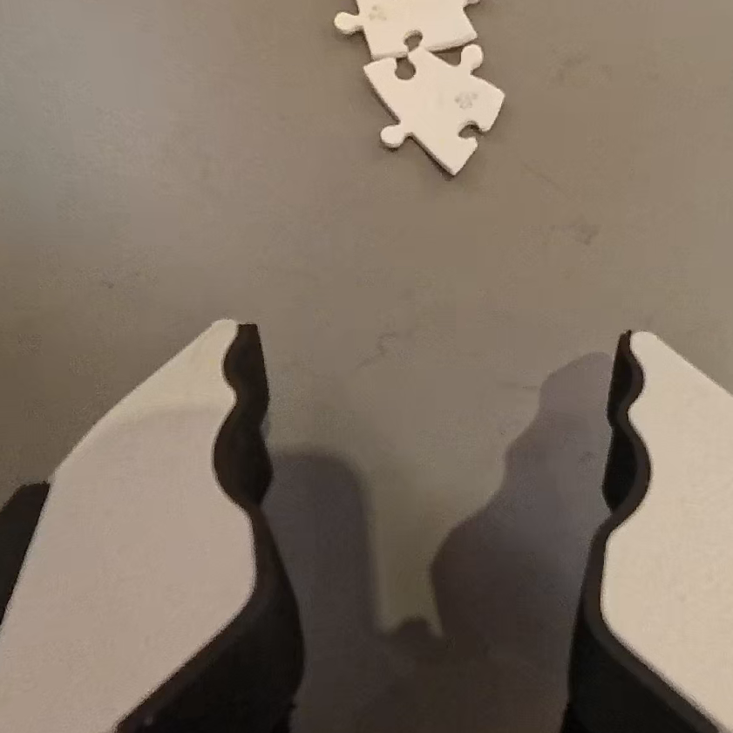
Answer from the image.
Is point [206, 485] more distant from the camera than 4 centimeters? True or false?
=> true
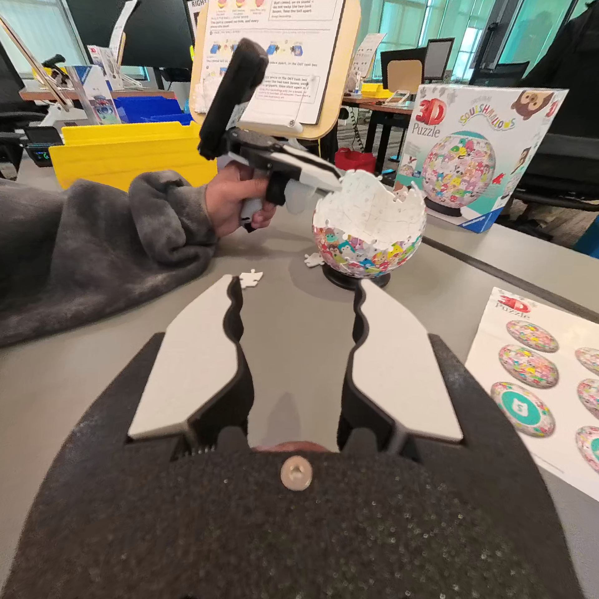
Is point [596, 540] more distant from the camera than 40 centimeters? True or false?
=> false
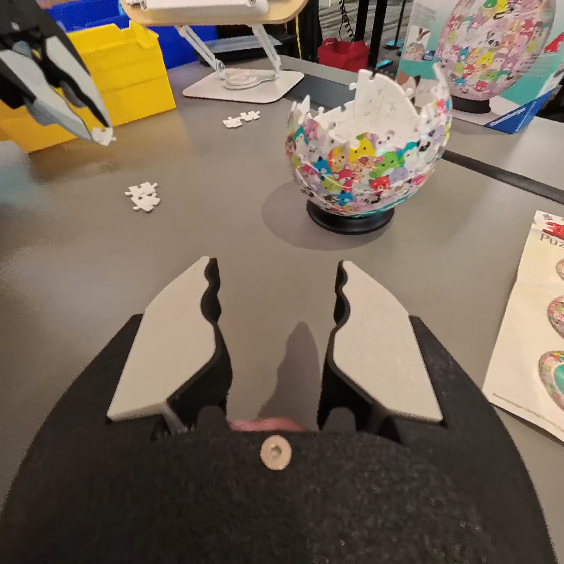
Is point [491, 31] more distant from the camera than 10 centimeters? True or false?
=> true
